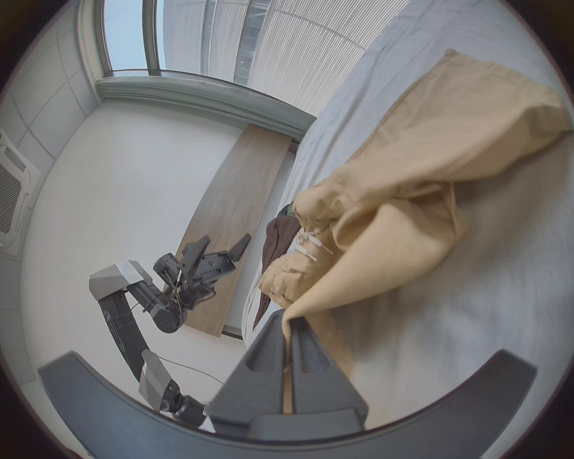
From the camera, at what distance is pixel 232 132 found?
3.787 ft

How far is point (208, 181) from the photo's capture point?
990 mm

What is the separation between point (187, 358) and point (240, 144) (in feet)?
5.02

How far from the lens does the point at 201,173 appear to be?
0.99m

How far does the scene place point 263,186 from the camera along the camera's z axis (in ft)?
3.40

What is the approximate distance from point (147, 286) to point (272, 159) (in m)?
1.09

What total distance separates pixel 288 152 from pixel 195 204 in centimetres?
82.8

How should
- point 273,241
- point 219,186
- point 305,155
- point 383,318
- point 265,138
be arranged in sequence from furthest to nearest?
point 265,138
point 219,186
point 305,155
point 273,241
point 383,318

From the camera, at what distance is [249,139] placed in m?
1.12

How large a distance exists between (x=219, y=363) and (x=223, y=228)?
83.8cm

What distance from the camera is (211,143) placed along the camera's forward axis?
3.527 feet

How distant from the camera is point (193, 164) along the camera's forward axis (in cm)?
99.1

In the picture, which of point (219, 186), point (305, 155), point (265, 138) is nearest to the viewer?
point (305, 155)

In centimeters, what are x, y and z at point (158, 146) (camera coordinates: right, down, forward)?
(-104.9, -67.5, 94.4)

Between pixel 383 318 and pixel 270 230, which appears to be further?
pixel 270 230

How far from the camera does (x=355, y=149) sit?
0.977 feet

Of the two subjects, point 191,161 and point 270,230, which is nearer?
point 270,230

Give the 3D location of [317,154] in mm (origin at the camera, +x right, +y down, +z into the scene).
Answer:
(118, -287, 558)

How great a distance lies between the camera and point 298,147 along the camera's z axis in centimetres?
121.6

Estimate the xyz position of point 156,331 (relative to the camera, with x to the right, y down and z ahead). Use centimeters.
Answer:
(-80.2, 62.7, 66.8)

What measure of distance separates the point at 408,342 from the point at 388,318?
31 mm

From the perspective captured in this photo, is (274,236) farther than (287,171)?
No

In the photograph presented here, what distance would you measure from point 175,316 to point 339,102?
3.048 ft
